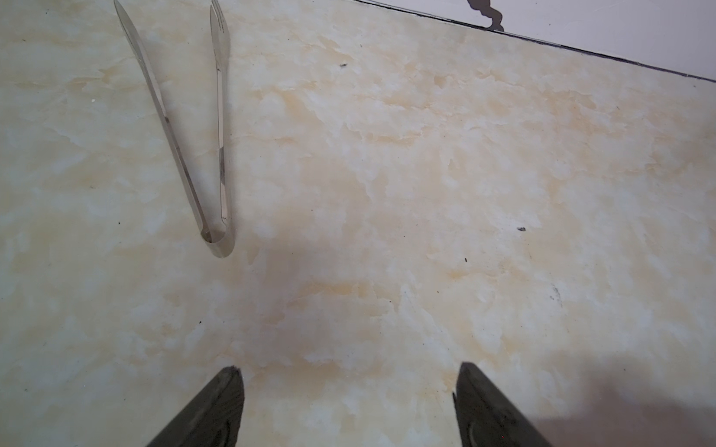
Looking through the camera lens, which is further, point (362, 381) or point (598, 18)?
point (598, 18)

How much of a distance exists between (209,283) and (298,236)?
0.068 metres

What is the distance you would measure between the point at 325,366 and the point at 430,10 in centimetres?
46.3

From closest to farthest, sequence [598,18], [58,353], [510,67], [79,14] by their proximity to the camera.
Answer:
1. [58,353]
2. [79,14]
3. [510,67]
4. [598,18]

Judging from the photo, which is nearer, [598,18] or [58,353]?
[58,353]

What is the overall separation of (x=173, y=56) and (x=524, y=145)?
371mm

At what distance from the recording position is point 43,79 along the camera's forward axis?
234mm

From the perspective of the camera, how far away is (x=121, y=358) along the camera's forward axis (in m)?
0.169

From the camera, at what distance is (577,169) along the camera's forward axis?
0.321m

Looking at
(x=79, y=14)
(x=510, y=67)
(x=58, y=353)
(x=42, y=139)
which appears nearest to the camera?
(x=58, y=353)

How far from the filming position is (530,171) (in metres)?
0.306

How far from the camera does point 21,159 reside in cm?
20.3

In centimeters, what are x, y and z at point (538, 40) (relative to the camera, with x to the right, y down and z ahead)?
(28.2, -26.8, 46.1)

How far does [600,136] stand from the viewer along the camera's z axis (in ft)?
1.164

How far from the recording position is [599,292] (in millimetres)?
260

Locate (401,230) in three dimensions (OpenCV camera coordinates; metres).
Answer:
(0.036, 0.005, 0.244)

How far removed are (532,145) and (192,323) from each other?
14.05 inches

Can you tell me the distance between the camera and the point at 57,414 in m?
0.153

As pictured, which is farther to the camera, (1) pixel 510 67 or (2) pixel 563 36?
(2) pixel 563 36

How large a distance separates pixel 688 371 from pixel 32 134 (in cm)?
54.4

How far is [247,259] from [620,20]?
0.615 m

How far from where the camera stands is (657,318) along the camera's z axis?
0.261 meters

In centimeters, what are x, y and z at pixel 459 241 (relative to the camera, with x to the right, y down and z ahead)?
(8.6, 1.4, 25.2)
